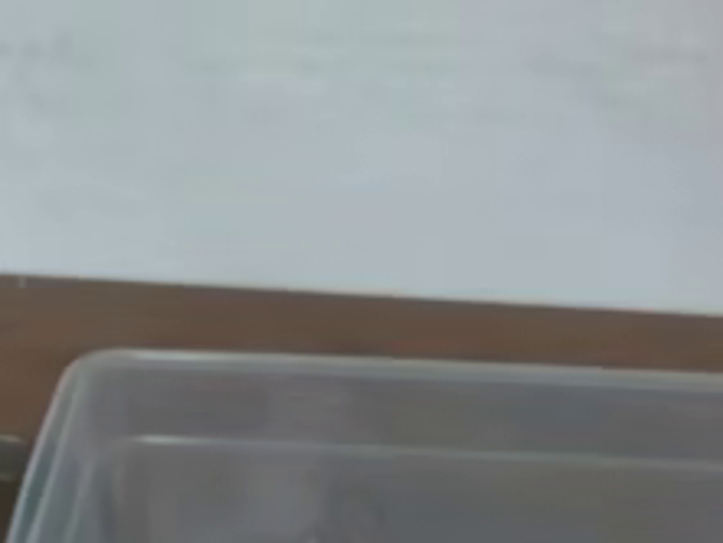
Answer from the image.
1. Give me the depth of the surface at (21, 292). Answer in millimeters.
617 mm
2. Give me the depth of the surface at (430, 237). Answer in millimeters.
639 mm
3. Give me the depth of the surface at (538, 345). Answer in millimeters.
614 mm
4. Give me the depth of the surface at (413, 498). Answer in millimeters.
389 mm
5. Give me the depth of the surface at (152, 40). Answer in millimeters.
585 mm
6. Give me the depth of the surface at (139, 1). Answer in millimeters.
577 mm
